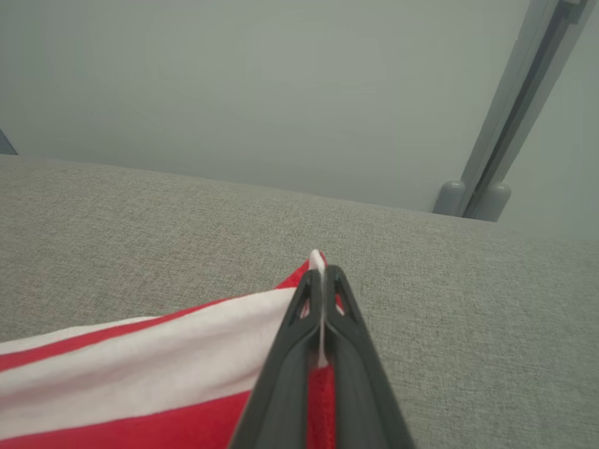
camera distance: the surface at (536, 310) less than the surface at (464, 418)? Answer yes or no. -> no
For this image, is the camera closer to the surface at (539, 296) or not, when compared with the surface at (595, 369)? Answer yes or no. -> no
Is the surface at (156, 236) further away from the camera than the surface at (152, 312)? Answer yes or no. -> yes
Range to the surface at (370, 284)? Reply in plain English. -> Close to 0.178 m.
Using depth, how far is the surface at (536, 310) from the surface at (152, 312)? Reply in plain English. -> ~0.215 m
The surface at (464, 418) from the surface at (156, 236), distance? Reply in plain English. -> I'd say 0.206 m.
